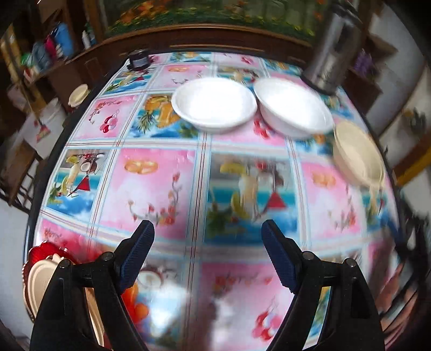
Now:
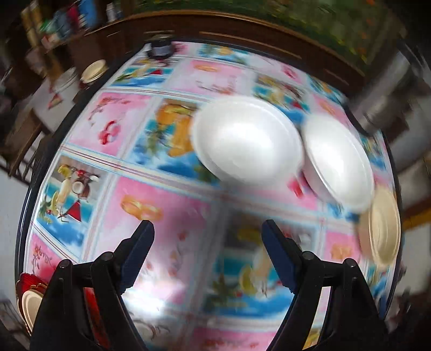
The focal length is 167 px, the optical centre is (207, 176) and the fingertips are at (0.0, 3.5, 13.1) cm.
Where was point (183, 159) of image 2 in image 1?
[169, 127]
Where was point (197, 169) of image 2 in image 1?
[180, 131]
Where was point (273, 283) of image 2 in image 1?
[263, 207]
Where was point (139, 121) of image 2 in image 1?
[131, 112]
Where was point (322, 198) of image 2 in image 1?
[287, 134]
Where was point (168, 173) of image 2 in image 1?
[159, 138]
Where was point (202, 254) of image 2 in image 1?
[194, 189]
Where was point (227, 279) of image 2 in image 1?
[220, 207]
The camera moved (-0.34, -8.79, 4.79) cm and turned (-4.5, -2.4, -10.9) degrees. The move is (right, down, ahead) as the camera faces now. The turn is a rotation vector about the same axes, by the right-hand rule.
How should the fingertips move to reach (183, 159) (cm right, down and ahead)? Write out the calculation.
Same point in image 1: (169, 127)
Lens distortion: small
With the camera's turn undone = (169, 127) rotated by (4.5, 2.4, 10.9) degrees = (187, 107)
Parallax in y = 107 − 159 = -52 px
Pixels from centre = 107 − 176 = -69 px
Depth = (focal length × move down − pixels from centre × move ahead) / parallax = (167 × (-8.79) − (-69) × 4.79) / (-52) = (-1467.93 − (-330.51)) / (-52) = -1137.42 / (-52) = 21.9 cm
Right of the camera = (x − centre x) × depth / focal length = (183 − 207) × 21.9 / 167 = -3.1 cm
Down from the camera = (y − centre y) × depth / focal length = (159 − 176) × 21.9 / 167 = -2.2 cm
Offset = (right, down, depth) − fingertips = (-3.1, -2.2, 21.9) − (0.0, 3.5, 13.1) = (-3.1, -5.7, 8.8) cm
Is that point where the fingertips would close? no
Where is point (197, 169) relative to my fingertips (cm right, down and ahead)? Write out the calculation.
Same point in image 1: (180, 131)
Lens distortion: small
With the camera's turn undone = (180, 131) rotated by (4.5, 2.4, 10.9) degrees = (197, 113)
Parallax in y = 113 − 169 = -56 px
Pixels from centre = 113 − 176 = -63 px
Depth = (focal length × move down − pixels from centre × move ahead) / parallax = (167 × (-8.79) − (-63) × 4.79) / (-56) = (-1467.93 − (-301.77)) / (-56) = -1166.16 / (-56) = 20.8 cm
Right of the camera = (x − centre x) × depth / focal length = (197 − 207) × 20.8 / 167 = -1.2 cm
Down from the camera = (y − centre y) × depth / focal length = (169 − 176) × 20.8 / 167 = -0.9 cm
Offset = (right, down, depth) − fingertips = (-1.2, -0.9, 20.8) − (0.0, 3.5, 13.1) = (-1.2, -4.4, 7.7) cm
Is that point where the fingertips would close? no
